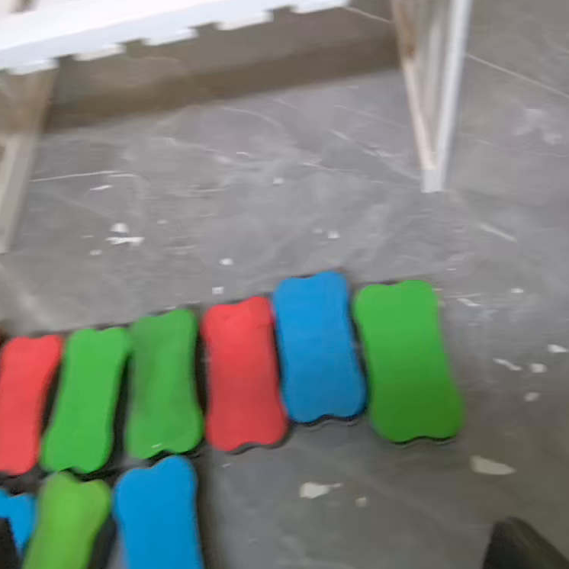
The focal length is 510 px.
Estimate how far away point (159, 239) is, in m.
0.329
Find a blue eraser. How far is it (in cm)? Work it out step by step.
Pixel: (155, 499)
Edge pixels: (125, 560), (201, 552)
Size in the image = √((201 - 125)² + (560 - 552)²) = 76 px
Physical size ≈ 3.5 cm
Depth = focal length · physical size / size in the image = 510 · 3.5 / 76 = 23.5 cm
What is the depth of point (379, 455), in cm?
24.1
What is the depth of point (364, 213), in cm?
30.2
